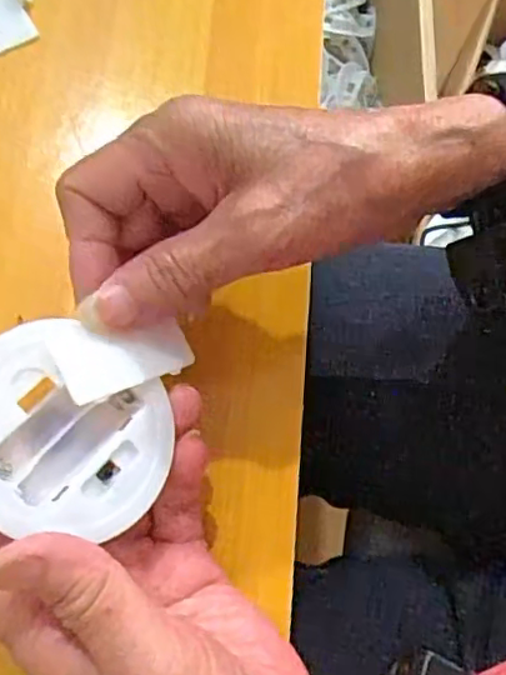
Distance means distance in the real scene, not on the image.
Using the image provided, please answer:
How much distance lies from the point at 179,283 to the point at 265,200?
3.7 cm

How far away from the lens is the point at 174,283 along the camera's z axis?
21.9 centimetres

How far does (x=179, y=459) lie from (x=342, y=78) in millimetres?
580

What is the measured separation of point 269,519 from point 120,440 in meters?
0.079

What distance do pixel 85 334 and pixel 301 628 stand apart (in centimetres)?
21.2

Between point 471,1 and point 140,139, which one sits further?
point 471,1

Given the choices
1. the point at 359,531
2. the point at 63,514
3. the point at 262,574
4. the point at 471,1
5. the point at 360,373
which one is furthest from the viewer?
the point at 471,1

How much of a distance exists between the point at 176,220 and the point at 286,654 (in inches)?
5.90

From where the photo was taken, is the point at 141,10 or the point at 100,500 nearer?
the point at 100,500

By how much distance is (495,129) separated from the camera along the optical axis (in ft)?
0.735

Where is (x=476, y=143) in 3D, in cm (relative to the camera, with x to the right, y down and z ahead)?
(7.2, -6.3, 22.3)

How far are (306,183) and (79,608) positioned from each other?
5.35 inches

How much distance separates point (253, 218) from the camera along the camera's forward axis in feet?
0.686

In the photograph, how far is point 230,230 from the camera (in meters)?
0.211

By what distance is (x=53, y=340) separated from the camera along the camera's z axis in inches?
8.48

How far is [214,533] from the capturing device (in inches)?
10.46

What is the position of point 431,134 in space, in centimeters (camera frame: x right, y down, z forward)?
(5.7, -6.4, 22.1)

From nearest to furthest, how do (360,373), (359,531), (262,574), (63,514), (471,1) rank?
(63,514) → (262,574) → (360,373) → (359,531) → (471,1)

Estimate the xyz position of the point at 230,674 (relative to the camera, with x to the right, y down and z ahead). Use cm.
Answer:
(-0.6, 9.5, 19.9)

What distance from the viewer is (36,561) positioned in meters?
0.186

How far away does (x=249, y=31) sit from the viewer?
0.397 metres

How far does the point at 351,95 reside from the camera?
71.8 centimetres
